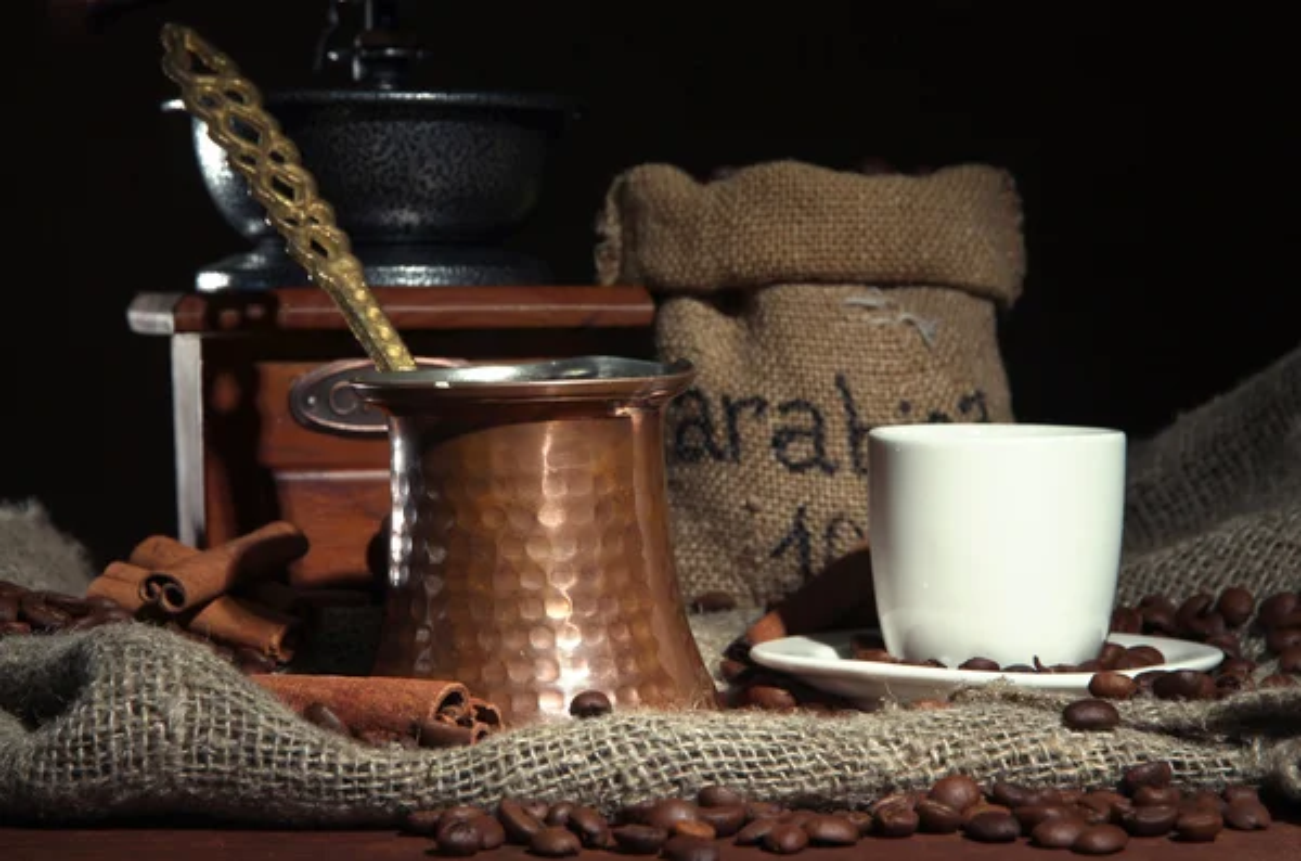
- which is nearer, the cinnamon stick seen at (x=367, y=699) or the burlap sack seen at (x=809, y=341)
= cinnamon stick
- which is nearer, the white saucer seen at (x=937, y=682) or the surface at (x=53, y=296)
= white saucer seen at (x=937, y=682)
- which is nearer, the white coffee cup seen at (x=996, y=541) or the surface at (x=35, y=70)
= white coffee cup seen at (x=996, y=541)
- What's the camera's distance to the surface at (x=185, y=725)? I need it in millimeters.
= 797
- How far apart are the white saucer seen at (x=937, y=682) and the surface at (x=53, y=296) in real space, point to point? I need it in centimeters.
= 63.4
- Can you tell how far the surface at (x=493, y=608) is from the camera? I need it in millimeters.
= 846
